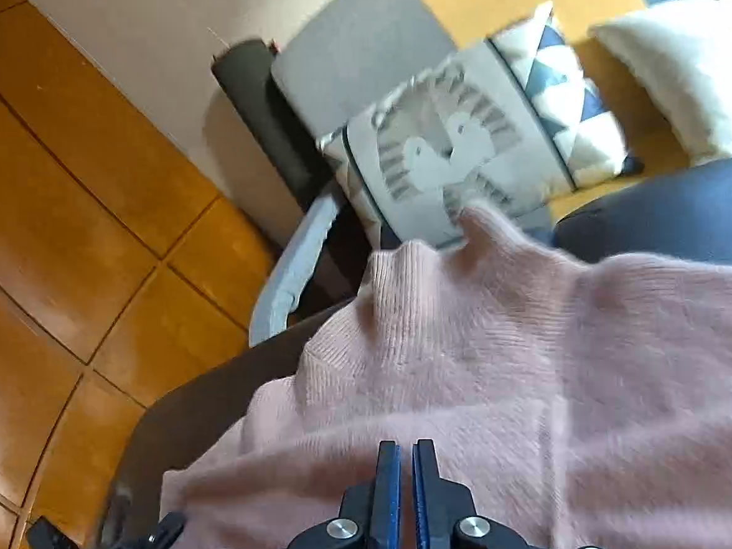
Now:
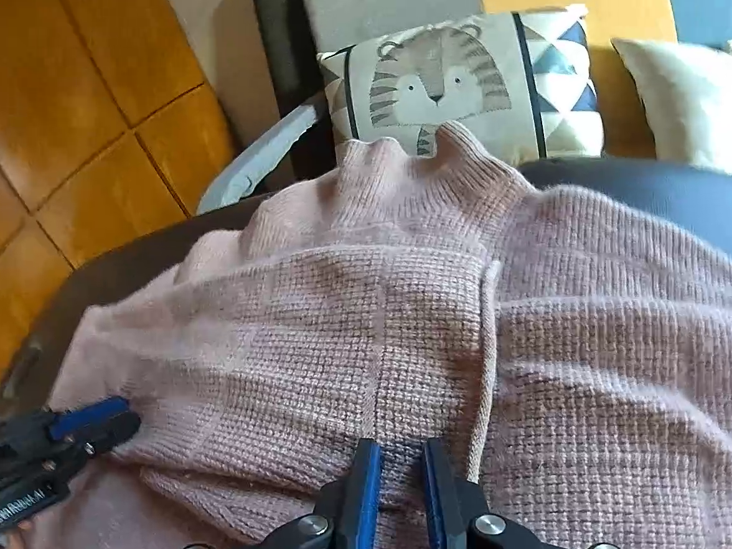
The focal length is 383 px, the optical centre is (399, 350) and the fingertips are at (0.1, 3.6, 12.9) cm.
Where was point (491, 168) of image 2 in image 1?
[529, 259]
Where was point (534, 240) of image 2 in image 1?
[600, 341]
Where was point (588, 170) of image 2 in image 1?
[627, 205]
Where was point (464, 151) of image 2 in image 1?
[495, 243]
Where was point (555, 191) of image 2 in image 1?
[606, 265]
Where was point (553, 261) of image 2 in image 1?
[627, 367]
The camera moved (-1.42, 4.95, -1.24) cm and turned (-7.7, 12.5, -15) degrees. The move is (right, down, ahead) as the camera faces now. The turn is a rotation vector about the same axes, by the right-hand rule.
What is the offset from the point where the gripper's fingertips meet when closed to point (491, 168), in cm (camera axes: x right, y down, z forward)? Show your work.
Match in image 1: (529, 259)
Lens distortion: too large to triangulate
Depth by eye ≈ 20.5 cm
Right of the camera ≈ 5.5 cm
Down from the camera ≈ -10.9 cm
Offset = (right, down, depth) - fingertips = (5.5, -10.9, 20.5) - (0.1, 3.6, 12.9) = (5.4, -14.5, 7.6) cm
If I closed now, would that point be between the fingertips? no
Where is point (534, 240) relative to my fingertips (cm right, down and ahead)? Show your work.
Match in image 1: (600, 341)
Lens distortion: too large to triangulate
Depth by eye ≈ 17.5 cm
Right of the camera ≈ 6.7 cm
Down from the camera ≈ -5.4 cm
Offset = (right, down, depth) - fingertips = (6.7, -5.4, 17.5) - (0.1, 3.6, 12.9) = (6.6, -9.0, 4.6) cm
If I closed now, would that point be between the fingertips? no
